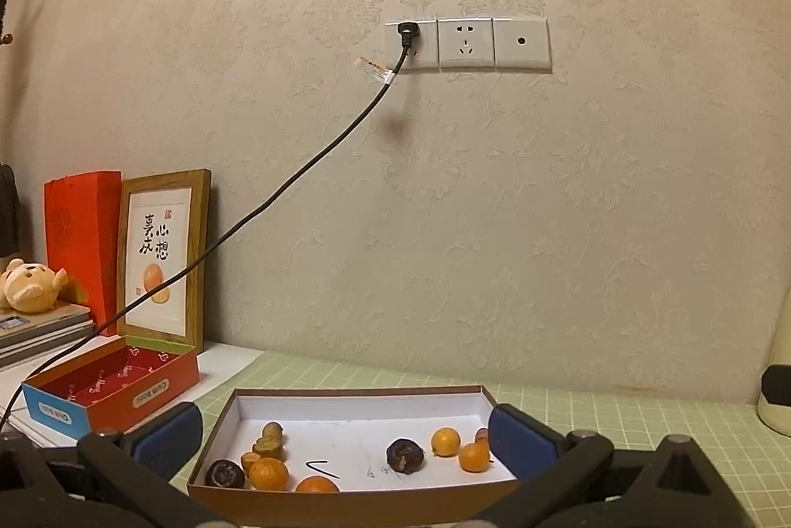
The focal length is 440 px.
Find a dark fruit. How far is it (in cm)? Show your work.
Pixel: (405, 457)
Endpoints: (386, 456), (423, 456)
Size in pixels = 423 − 386 = 37 px
Real size ≈ 4.0 cm
Depth = focal length × real size ÷ size in pixels = 440 × 4.0 ÷ 37 = 47.6 cm
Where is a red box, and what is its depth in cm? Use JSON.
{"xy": [83, 205], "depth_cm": 83.7}
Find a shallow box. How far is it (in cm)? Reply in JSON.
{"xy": [340, 433], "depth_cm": 52.9}
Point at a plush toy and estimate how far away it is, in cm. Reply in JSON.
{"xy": [27, 288], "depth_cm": 78.0}
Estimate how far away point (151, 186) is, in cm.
82.5
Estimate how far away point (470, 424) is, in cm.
54.2
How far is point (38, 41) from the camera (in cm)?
98.4
